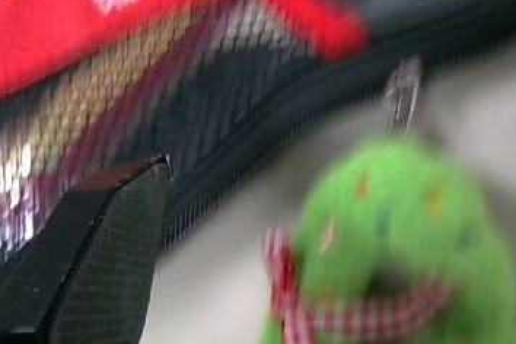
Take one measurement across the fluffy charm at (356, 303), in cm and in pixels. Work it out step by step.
True size ~ 5.3 cm
Edges: (271, 303), (515, 303)
Apparent size = 515 - 271 = 244 px
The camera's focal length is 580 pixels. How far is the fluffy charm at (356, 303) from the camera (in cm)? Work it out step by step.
Distance = focal length * true size / apparent size = 580 * 5.3 / 244 = 12.6 cm
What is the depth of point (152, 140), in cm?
15.8
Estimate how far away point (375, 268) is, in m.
0.12
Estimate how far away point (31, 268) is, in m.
0.07
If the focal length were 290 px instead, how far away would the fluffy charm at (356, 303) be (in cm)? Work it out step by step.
Distance = focal length * true size / apparent size = 290 * 5.3 / 244 = 6.3 cm
